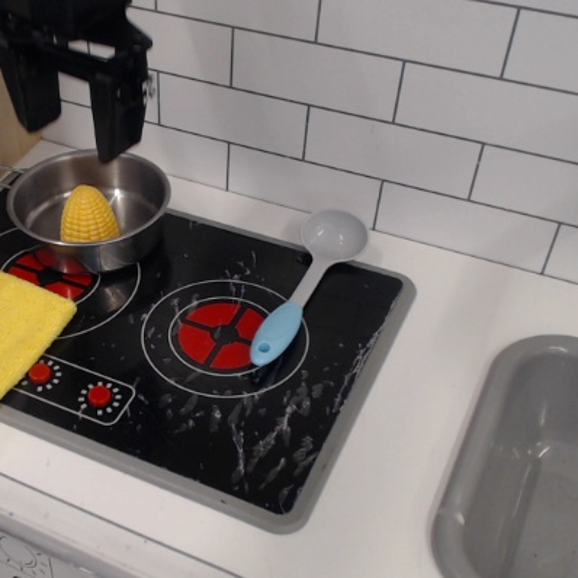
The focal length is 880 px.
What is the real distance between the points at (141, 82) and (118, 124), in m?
0.03
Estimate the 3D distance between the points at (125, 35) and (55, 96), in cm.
8.5
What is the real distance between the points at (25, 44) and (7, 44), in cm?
1.0
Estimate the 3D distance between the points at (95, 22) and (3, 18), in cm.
6.0
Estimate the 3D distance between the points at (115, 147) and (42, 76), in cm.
6.8
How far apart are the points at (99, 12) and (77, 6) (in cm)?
1.6
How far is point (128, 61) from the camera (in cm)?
41.9
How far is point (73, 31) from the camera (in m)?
0.42
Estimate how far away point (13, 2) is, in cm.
45.2
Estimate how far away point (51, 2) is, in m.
0.41
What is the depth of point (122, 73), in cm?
42.0
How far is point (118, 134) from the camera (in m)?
0.44
